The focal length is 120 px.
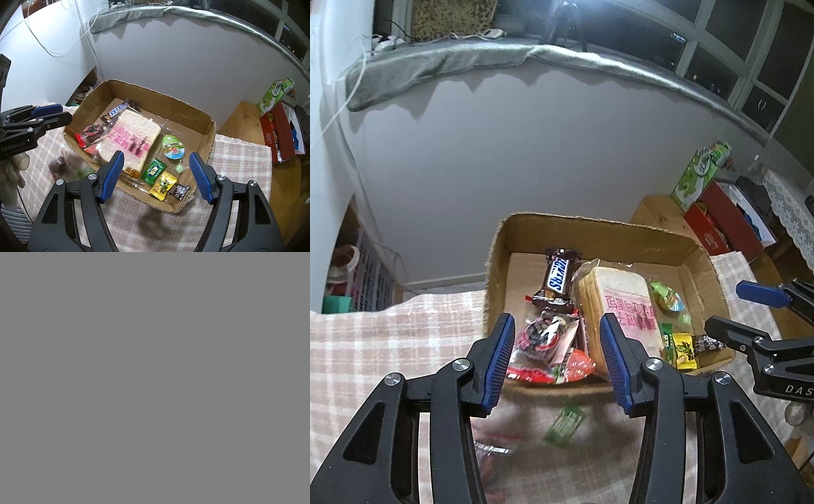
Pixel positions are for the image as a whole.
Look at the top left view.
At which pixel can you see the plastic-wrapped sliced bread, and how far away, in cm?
(131, 143), 19.3 cm

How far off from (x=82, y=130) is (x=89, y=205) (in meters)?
0.235

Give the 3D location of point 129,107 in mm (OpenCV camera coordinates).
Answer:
(-48, -28, 214)

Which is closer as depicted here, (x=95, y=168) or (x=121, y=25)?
(x=95, y=168)

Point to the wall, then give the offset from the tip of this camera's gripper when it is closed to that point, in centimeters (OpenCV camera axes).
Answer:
(184,56), offset (13.6, -35.1, 36.7)

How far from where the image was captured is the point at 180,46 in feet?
1.497

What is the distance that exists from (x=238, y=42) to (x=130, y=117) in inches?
21.44

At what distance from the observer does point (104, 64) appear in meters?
0.640

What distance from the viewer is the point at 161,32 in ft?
1.362

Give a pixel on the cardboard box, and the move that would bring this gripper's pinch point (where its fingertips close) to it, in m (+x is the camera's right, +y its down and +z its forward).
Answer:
(211, 135), offset (0.092, -0.014, 0.056)

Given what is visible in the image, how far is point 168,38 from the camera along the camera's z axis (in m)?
0.435

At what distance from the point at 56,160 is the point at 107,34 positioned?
600 millimetres

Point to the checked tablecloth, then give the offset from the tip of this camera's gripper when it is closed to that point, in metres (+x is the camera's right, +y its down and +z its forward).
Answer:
(151,219), offset (-0.009, 0.136, 0.032)

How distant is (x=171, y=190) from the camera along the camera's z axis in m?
0.172

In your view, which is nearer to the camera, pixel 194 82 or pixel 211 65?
pixel 211 65

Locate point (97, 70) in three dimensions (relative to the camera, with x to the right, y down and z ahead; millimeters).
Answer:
(-391, -351, 679)

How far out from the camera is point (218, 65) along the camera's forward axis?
0.477 meters

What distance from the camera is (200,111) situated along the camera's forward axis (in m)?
0.199

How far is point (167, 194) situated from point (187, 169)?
0.059m

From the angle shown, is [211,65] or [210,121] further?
[211,65]

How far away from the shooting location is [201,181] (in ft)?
0.259
